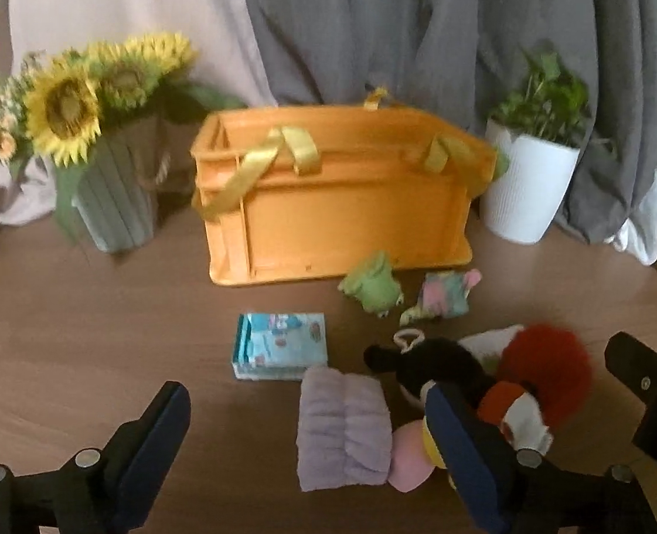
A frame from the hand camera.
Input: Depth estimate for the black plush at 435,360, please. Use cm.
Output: Depth: 23.2 cm.
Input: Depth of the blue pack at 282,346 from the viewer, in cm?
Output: The blue pack at 282,346 sits about 26.3 cm away.
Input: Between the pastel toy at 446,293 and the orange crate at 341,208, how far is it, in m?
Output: Approximately 0.124 m.
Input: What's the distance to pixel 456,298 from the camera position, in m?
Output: The depth is 0.313 m.
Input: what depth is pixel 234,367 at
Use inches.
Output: Maybe 10.1 in.
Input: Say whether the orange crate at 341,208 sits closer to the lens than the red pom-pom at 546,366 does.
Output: No.
